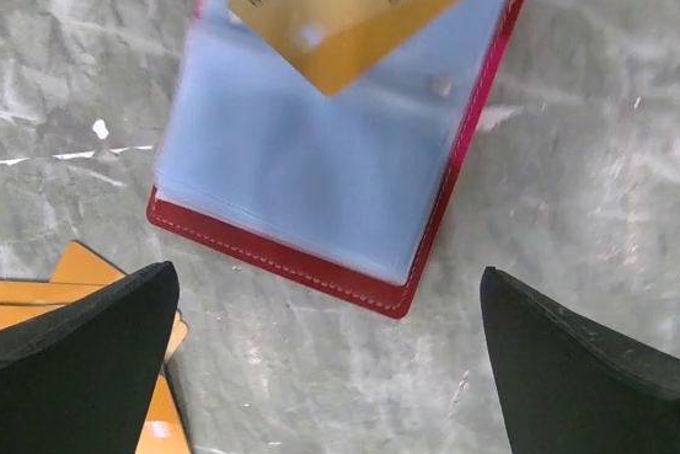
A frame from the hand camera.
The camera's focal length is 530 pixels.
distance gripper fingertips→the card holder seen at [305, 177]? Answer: around 4.7 centimetres
